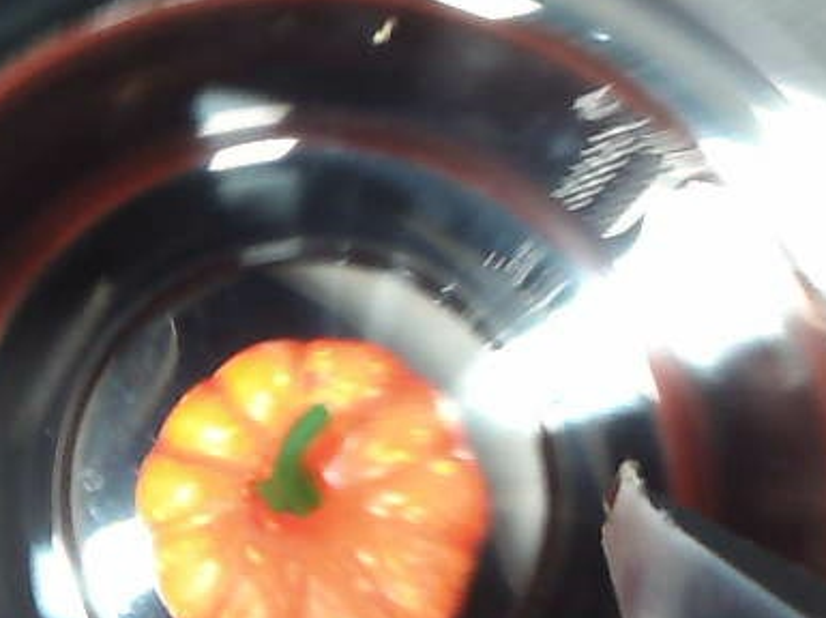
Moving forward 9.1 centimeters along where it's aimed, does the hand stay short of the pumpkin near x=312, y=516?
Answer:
No
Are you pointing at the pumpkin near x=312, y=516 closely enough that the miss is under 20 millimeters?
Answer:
No
